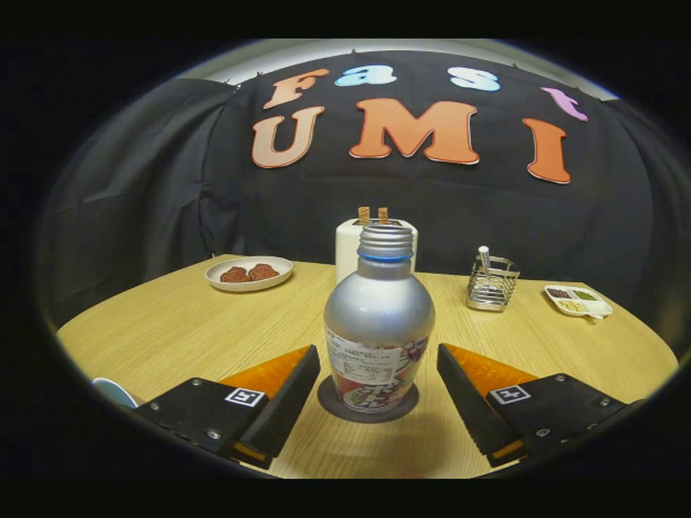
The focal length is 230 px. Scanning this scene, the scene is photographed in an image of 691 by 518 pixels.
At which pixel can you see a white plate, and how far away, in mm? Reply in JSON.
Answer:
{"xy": [249, 273], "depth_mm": 509}

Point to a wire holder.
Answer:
(491, 283)

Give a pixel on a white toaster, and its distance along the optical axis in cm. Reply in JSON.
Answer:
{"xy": [350, 249], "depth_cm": 39.6}

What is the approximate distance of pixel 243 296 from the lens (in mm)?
416

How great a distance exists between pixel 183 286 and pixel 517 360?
657mm

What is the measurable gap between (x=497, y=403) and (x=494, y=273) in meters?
0.345

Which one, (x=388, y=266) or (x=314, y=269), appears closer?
(x=388, y=266)

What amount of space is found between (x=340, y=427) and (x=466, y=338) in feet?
0.705

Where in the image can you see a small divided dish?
[578, 299]

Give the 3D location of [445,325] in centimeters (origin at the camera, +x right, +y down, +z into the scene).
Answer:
(14.9, 11.5, 31.2)

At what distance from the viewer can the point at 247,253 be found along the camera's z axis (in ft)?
2.923

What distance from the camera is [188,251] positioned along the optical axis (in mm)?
810

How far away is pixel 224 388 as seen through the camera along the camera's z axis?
0.075m

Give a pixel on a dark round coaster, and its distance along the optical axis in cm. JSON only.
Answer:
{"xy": [329, 405], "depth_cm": 16.8}

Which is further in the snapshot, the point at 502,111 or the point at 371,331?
the point at 502,111

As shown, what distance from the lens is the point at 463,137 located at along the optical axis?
496 mm

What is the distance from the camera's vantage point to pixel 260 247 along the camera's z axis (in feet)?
2.804

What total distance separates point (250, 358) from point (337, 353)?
0.555ft

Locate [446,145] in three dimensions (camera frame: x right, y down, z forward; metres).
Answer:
(0.270, -0.366, 0.525)

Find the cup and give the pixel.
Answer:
(114, 392)

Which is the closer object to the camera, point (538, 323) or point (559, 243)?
point (538, 323)

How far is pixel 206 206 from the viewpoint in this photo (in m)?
0.806

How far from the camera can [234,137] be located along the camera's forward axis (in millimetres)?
764
